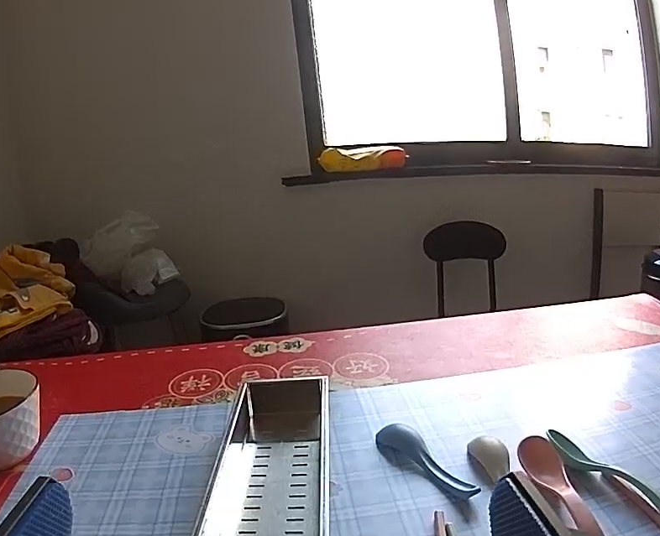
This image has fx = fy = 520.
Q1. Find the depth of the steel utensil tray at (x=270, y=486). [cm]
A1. Its depth is about 42.9 cm.

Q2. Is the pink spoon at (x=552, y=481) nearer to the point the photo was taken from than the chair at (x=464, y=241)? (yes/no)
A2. yes

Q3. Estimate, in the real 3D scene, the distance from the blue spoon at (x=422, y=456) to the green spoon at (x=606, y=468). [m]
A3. ~0.172 m

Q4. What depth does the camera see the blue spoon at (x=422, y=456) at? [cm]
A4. The camera is 44.6 cm from the blue spoon at (x=422, y=456).

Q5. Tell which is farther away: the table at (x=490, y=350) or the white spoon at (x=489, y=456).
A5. The table, by depth.

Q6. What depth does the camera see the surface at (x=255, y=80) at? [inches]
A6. The surface at (x=255, y=80) sits about 55.0 in away.

